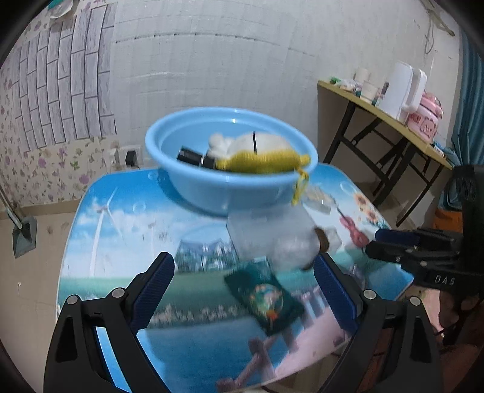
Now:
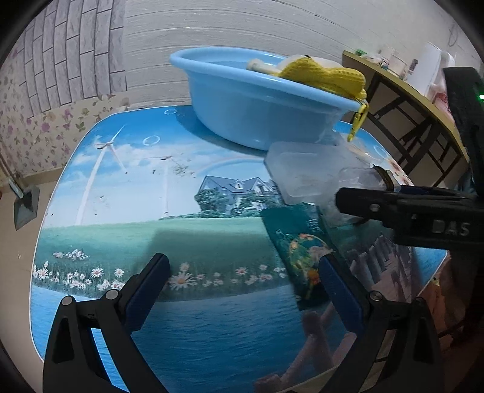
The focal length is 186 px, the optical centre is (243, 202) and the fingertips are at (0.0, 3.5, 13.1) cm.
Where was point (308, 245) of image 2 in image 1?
[262, 292]
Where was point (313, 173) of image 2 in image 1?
[260, 238]
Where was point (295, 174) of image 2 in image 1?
[245, 240]
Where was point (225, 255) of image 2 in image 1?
[194, 300]
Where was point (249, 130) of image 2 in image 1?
[211, 203]
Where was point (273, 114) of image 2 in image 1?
[227, 194]
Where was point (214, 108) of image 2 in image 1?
[183, 186]
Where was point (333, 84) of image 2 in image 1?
[272, 167]
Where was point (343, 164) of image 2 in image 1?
[290, 225]
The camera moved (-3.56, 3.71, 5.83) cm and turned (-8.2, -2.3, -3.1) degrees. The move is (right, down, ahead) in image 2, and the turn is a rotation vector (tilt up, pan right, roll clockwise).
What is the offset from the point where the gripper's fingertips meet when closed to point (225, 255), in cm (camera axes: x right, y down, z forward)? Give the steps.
Match in image 1: (194, 300)
Lens distortion: too large to triangulate
Depth by eye ≈ 12.7 cm
Right of the camera ≈ -1.3 cm
Down from the camera ≈ 3.8 cm
Offset = (right, down, depth) - fingertips = (-1.3, 3.8, 12.7) - (0.0, 3.5, 13.1) = (-1.3, 0.3, -0.4) cm
Between the fingers? yes
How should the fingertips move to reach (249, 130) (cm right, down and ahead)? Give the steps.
Match in image 1: (211, 203)
Lens distortion: too large to triangulate
Depth by eye ≈ 17.3 cm
Right of the camera ≈ 0.6 cm
Down from the camera ≈ -7.1 cm
Offset = (right, down, depth) - fingertips = (0.6, -7.1, 17.3) - (0.0, 3.5, 13.1) = (0.6, -10.6, 4.2) cm
Between the fingers? no
